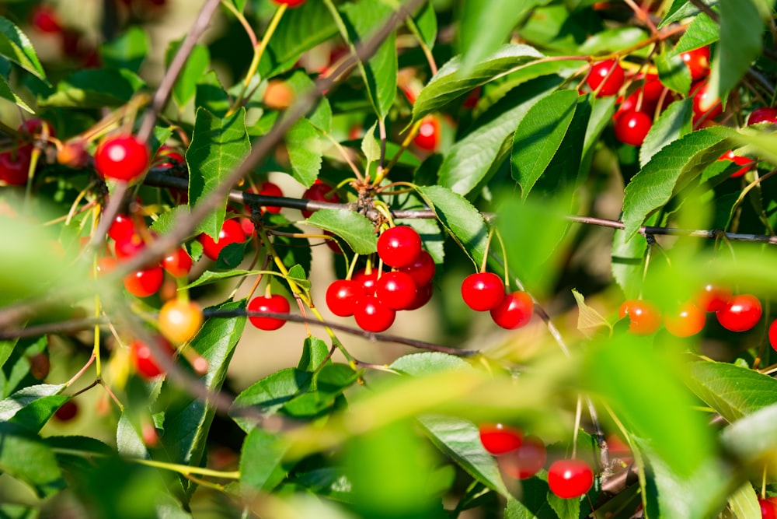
The ripe red fruit at (x=121, y=158) — how wide is it in reality? Answer: approximately 17 millimeters
The green leaf at (x=470, y=78) is how far from the camera? Answer: approximately 408 millimeters
What's the depth to the cluster of cherries at (x=534, y=460)? Answer: approximately 378 millimeters
Estimate the camera's range to the ripe red fruit at (x=121, y=158). Answer: approximately 309 millimeters
how long the cluster of cherries at (x=534, y=460) is? Answer: approximately 45 millimeters
Tell me how wide the dark green leaf at (x=214, y=159) is. Answer: approximately 20 millimeters
What's the length of the vector from the dark green leaf at (x=214, y=159) to the ripe red fruit at (x=121, y=158)? Answer: approximately 72 millimeters
